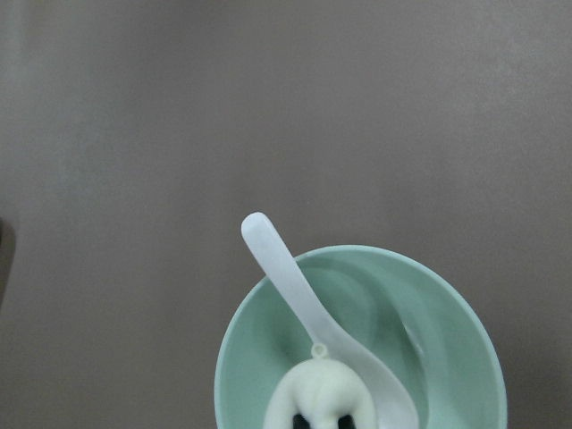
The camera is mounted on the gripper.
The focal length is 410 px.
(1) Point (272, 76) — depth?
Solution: 33.5 cm.
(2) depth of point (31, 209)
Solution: 36.1 cm.
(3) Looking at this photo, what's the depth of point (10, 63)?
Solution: 44.2 cm.
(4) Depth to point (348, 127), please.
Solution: 29.9 cm.
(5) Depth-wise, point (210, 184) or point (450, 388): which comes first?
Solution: Point (450, 388).
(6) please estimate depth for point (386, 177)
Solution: 27.8 cm.
